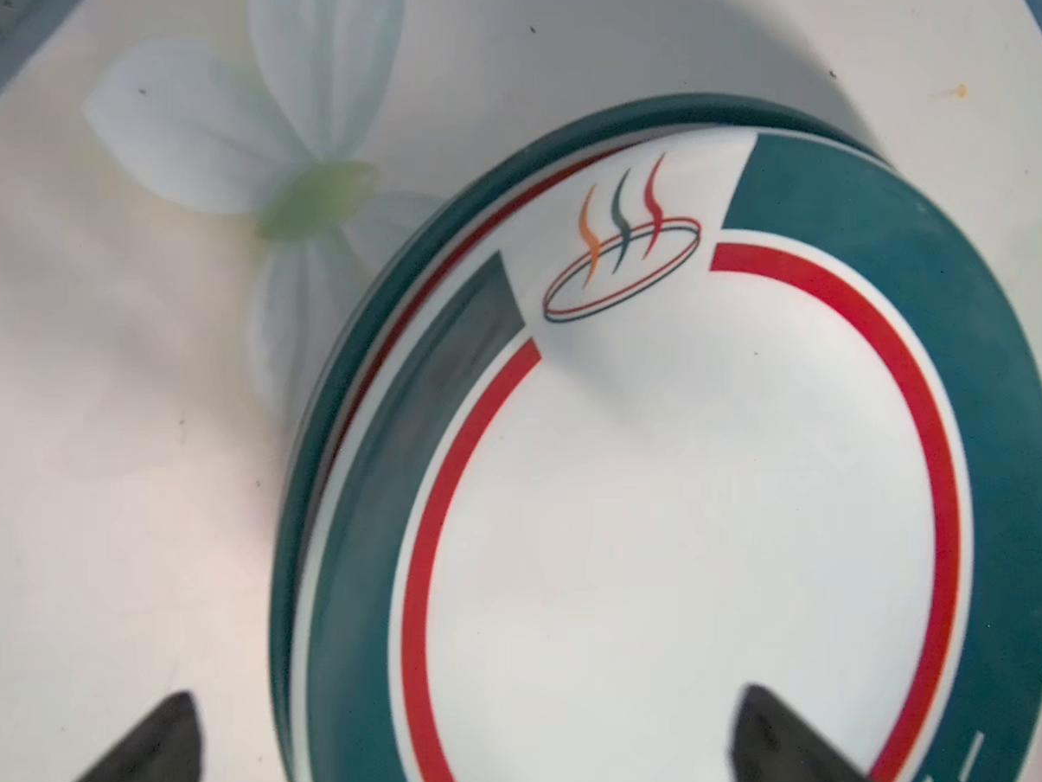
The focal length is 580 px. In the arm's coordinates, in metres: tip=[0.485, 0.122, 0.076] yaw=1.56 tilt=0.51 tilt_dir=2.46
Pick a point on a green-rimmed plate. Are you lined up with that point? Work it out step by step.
Green-rimmed plate: pixel (677, 451)
Spot straight below the gripper: (412, 635)
Error right in the image ≈ 0.076 m
Error up in the image ≈ 0.029 m
Image right, in the arm's axes = (cos(yaw), sin(yaw)) = (cos(1.56), sin(1.56)) = (0.011, 1.000)
Image up, in the arm's axes = (-sin(yaw), cos(yaw)) = (-1.000, 0.011)
Move = error right * image right + error up * image up = 0.076 * (0.011, 1.000) + 0.029 * (-1.000, 0.011) = (-0.028, 0.076) m
Goal = tip + move = (0.485, 0.122) + (-0.028, 0.076) = (0.457, 0.198) m
Distance to move = sqrt((-0.028)^2 + 0.076^2) = 0.081 m
Lined up (within 0.02 m)? 0.081 >= 0.02, so no
